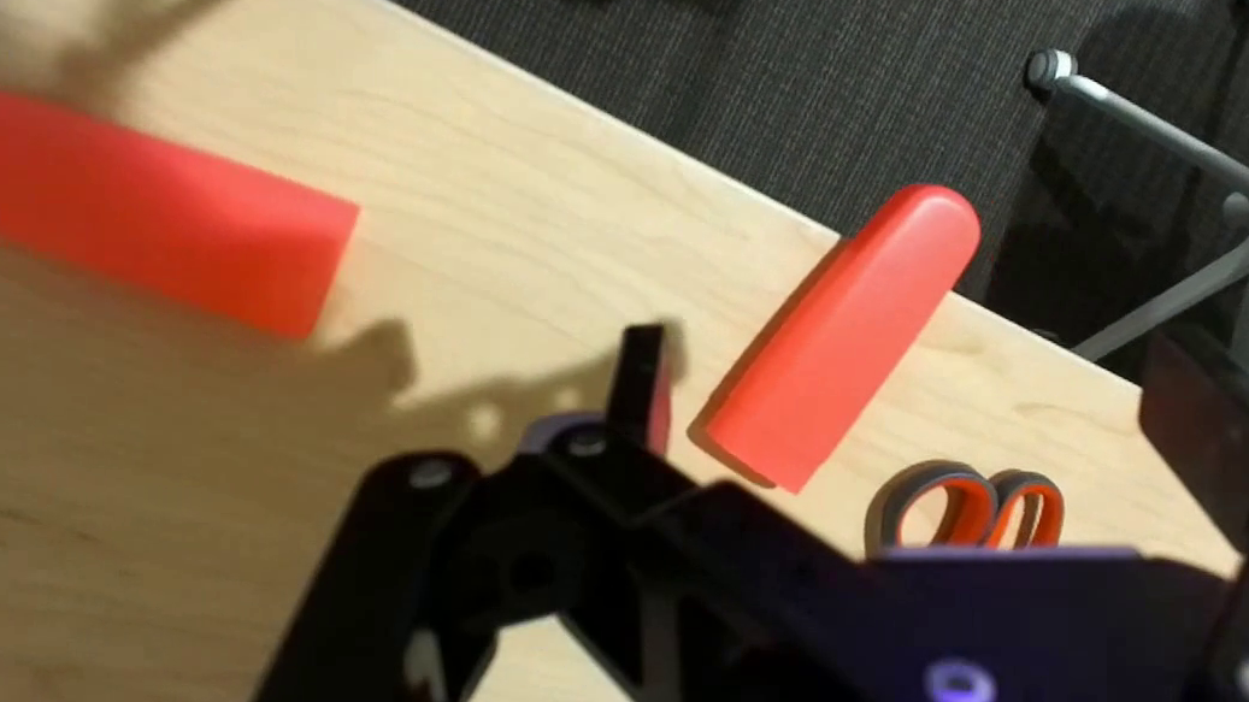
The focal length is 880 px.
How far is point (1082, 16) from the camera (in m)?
1.186
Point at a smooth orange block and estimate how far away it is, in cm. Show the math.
Pixel: (159, 214)
Edge pixels: (121, 280), (167, 142)
Size in pixels = sqrt((167 - 121)^2 + (280 - 142)^2) = 145 px
True size: about 4.0 cm
Distance from the camera = focal length * true size / size in pixels = 880 * 4.0 / 145 = 24.3 cm
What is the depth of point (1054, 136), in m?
1.201
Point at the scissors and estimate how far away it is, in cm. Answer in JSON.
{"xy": [984, 501], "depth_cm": 32.8}
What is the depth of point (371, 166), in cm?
26.8
